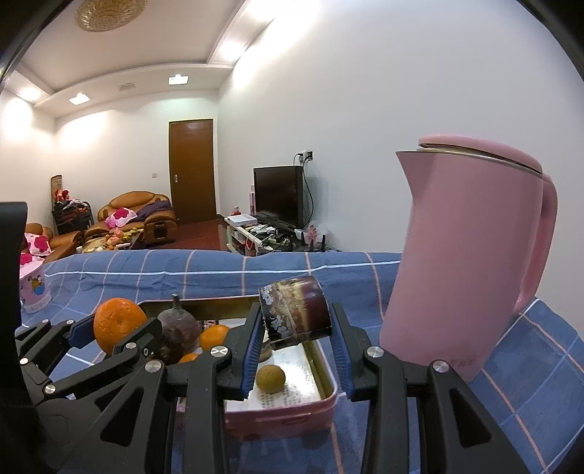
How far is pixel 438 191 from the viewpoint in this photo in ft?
0.422

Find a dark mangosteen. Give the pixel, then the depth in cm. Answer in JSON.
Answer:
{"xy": [179, 334], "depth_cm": 18.2}

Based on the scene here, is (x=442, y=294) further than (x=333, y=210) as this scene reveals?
No

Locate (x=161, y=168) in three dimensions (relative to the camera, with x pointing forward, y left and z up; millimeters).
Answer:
(3453, 2477, 1542)

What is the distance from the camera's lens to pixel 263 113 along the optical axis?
6.761 feet

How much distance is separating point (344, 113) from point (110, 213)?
12.036ft

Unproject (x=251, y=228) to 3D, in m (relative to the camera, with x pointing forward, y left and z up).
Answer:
(1.962, 0.378, 0.202)

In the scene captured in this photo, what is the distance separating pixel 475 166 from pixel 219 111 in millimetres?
4625

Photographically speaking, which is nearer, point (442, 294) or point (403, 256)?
point (442, 294)

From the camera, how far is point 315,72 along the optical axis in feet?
4.145

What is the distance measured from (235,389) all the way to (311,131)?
5.587ft

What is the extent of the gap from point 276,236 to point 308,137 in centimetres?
78.8

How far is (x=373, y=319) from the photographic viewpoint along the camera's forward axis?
267 mm

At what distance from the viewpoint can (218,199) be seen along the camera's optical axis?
167.44 inches

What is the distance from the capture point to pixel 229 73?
2861 millimetres

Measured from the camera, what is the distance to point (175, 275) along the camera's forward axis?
0.978 feet

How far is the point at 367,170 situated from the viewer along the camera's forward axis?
45.06 inches

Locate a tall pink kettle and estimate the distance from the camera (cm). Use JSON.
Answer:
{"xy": [464, 263], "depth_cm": 12.1}

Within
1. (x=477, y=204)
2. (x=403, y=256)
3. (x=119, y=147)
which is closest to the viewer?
(x=477, y=204)
